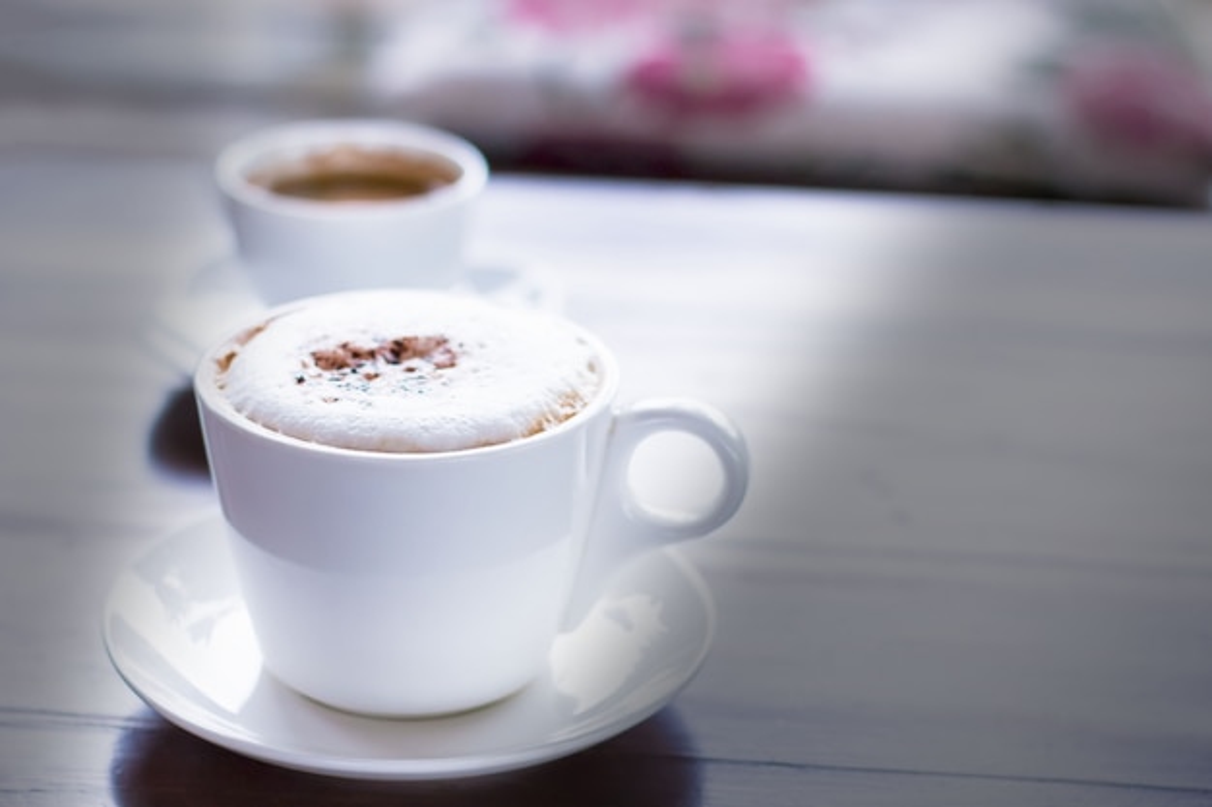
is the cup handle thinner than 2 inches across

Yep

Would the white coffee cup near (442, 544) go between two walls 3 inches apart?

Nope

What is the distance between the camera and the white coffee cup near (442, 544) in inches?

I'd estimate 19 inches.

